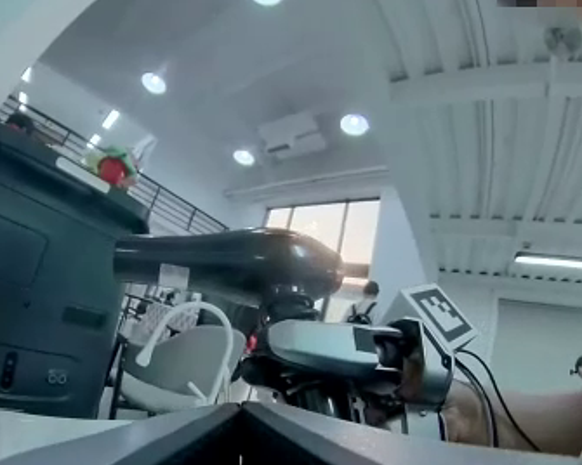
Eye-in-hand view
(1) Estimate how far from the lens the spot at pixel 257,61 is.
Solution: Approximately 4032 mm.
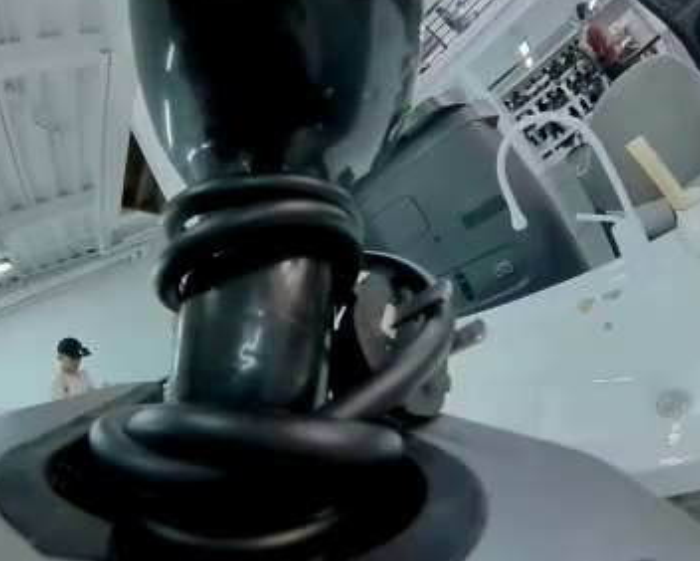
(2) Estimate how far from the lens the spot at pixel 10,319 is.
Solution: Approximately 2369 mm.
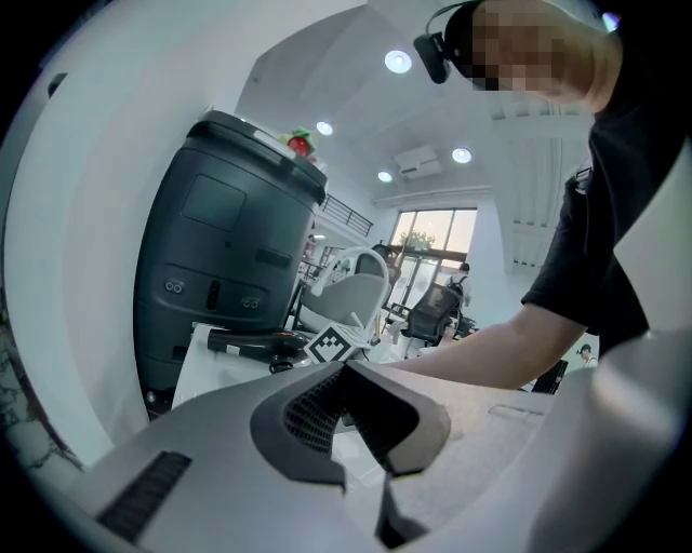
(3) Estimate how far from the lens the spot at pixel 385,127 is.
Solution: Approximately 3563 mm.
